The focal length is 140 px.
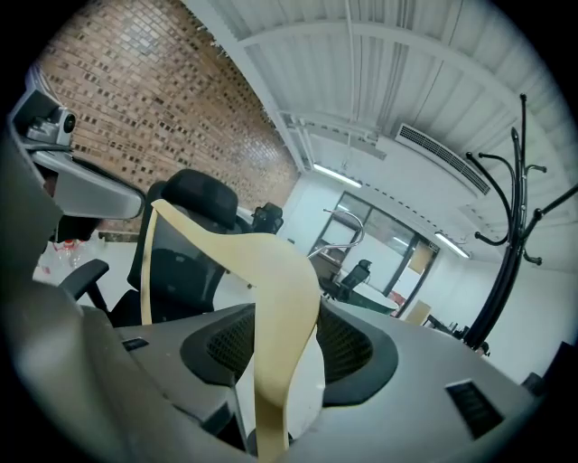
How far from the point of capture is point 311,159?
15.317 ft

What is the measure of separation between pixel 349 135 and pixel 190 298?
12.029 ft

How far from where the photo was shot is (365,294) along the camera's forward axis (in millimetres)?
3542

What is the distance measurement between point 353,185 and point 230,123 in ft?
17.12

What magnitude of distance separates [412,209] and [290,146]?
5097 mm

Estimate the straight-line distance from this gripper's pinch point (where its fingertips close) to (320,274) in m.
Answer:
4.73

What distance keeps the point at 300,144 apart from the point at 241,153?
8.611 ft

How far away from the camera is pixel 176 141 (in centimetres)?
153.4

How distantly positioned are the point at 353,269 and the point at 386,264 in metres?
3.02

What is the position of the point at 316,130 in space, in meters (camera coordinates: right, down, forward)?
(0.886, -2.723, 3.229)

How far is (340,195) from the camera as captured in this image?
576.6 centimetres

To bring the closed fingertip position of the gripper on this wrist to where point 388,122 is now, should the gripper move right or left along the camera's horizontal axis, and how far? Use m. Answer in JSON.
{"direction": "right", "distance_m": 2.005}

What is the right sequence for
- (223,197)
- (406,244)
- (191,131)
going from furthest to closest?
(406,244) → (191,131) → (223,197)

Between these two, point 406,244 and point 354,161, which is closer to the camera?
point 354,161

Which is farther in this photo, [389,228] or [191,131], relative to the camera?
[389,228]

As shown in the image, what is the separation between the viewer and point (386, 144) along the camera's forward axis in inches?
77.05

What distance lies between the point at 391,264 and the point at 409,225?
6.007ft

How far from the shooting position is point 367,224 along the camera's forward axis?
5397 mm

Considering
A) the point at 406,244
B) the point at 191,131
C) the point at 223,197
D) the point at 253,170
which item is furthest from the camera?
the point at 406,244

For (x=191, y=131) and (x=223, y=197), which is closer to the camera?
(x=223, y=197)

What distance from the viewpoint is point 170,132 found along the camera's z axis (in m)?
1.38

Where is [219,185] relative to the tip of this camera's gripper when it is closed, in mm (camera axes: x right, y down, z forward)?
(-340, -293, 574)

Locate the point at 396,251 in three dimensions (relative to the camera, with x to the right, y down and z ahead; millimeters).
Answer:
(4820, 903, 4901)

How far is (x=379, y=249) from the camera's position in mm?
5154

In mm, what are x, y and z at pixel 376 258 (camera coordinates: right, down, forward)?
(3911, 1166, 5171)

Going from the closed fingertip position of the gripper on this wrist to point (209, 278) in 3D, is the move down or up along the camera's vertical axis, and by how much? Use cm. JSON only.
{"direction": "down", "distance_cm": 25.0}

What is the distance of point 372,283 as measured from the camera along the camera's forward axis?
16.749ft
